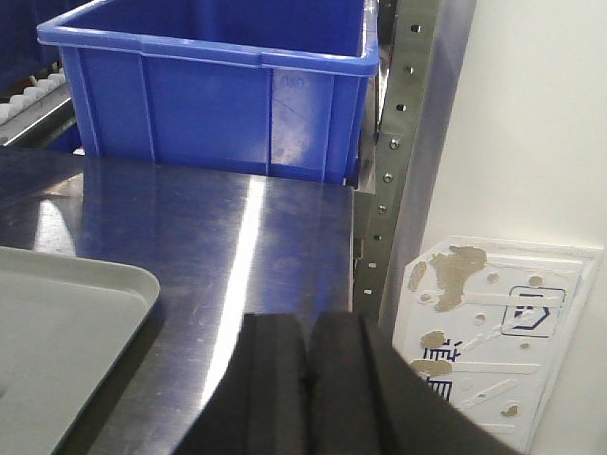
**Quick one: how much further out is pixel 573,291 than pixel 94,232? [mm] Format: JSON**
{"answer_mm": 401}

**Quick one: how much further out is the stained white panel at 495,320 than pixel 153,64? [mm] Format: JSON**
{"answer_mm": 349}

**Quick one: how much further out is pixel 498,9 than pixel 269,394? [mm] Format: JSON**
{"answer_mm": 536}

